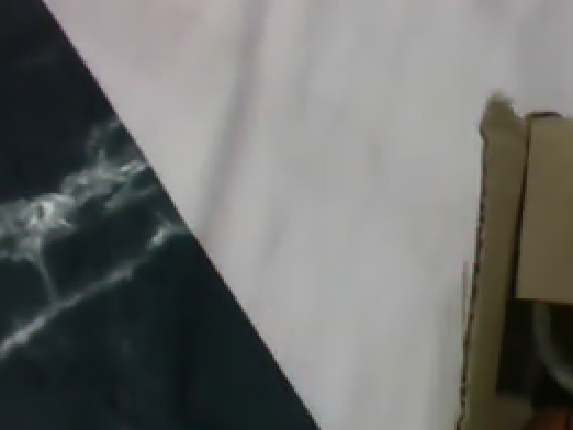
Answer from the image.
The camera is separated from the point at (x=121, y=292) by 18.4 inches.
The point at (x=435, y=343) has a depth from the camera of 17.5 inches.
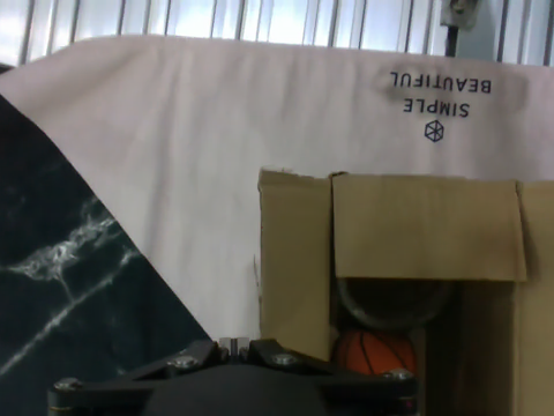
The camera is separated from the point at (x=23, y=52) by 17.0 inches.
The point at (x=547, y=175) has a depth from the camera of 17.6 inches.
